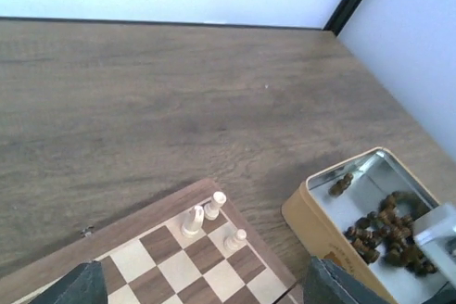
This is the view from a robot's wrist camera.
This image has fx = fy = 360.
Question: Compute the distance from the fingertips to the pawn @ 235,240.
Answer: ~25.8 cm.

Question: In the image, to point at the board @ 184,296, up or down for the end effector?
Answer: Down.

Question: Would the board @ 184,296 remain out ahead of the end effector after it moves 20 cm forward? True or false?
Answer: False.

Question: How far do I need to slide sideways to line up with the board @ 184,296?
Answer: 1.7 cm to the left.

